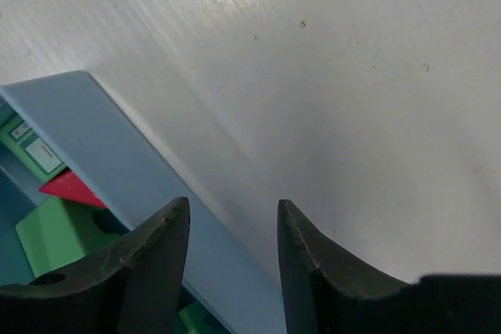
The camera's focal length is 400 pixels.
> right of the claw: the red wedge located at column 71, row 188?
No.
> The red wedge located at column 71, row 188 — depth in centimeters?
17.2cm.
